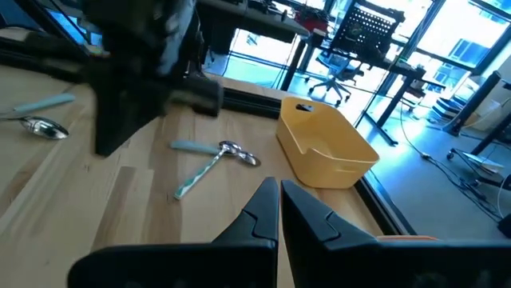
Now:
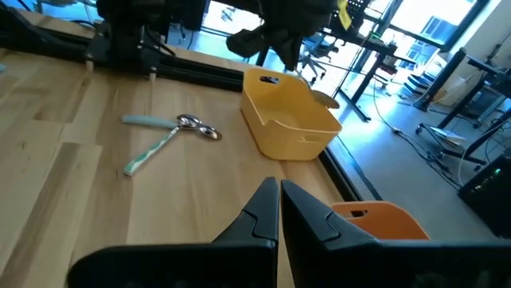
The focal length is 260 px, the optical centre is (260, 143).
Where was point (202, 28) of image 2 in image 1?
[230, 52]
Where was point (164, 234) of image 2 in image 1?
hidden
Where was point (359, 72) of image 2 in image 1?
[385, 95]
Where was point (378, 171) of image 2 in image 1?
[406, 198]
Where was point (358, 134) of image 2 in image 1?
[385, 158]
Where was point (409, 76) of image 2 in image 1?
[438, 99]
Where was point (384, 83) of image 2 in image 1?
[411, 106]
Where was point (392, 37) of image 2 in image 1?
[419, 60]
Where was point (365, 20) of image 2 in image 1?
[392, 45]
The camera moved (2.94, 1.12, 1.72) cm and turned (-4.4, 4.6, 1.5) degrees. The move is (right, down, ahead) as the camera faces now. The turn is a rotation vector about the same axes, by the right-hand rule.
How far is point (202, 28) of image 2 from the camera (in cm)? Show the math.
In image 1: (230, 52)
Lens distortion: small
Corrected for the turn = (230, 52) rotated by (4.4, -4.6, -1.5) degrees = (205, 29)
Disparity in x = 205 - 202 = 3 px, too small to triangulate
Estimated depth ≈ 329.3 cm
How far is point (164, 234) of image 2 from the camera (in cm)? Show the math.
In image 1: hidden, so can't triangulate
Estimated depth ≈ 28.1 cm
